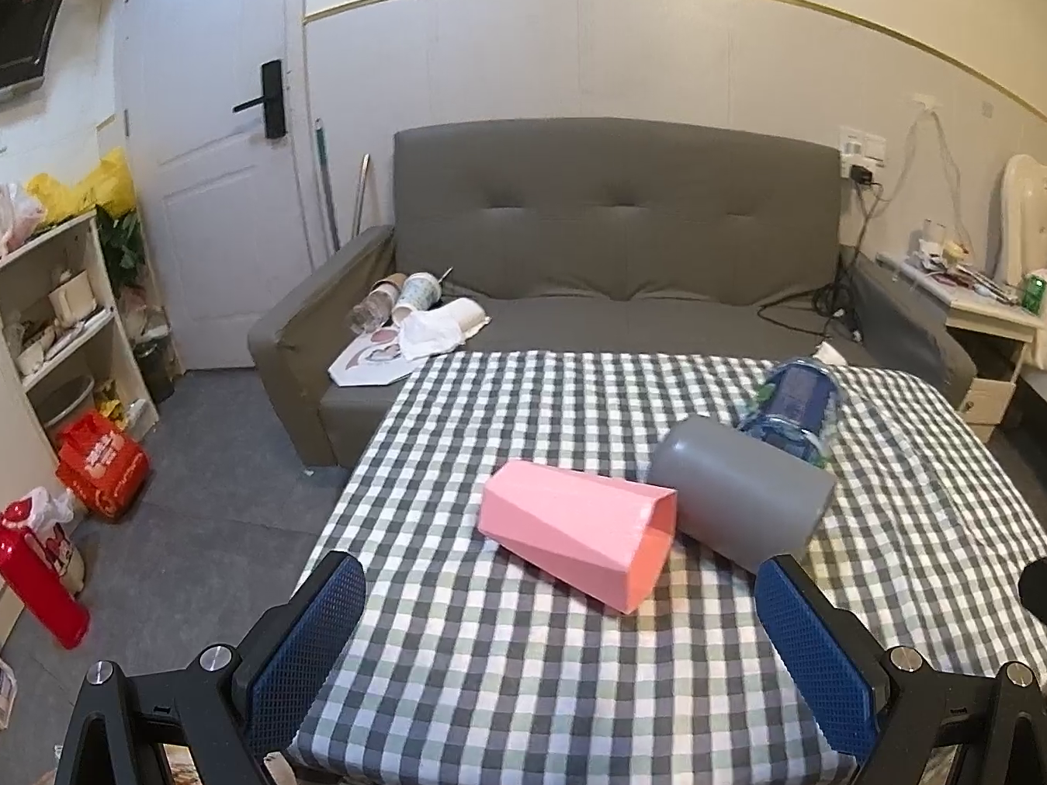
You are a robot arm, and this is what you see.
Give a pixel on the checked tablecloth, and its distance along the optical axis in metres. (x=539, y=667), 0.215 m
Camera distance of the grey sofa near (x=616, y=240)? I need it in metres. approximately 1.089 m
Point to a grey round cup, then give the depth in metres. (x=740, y=500), 0.235 m
How much distance separates the camera from the pink faceted cup? I need it in metres. approximately 0.223 m
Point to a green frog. not in the image
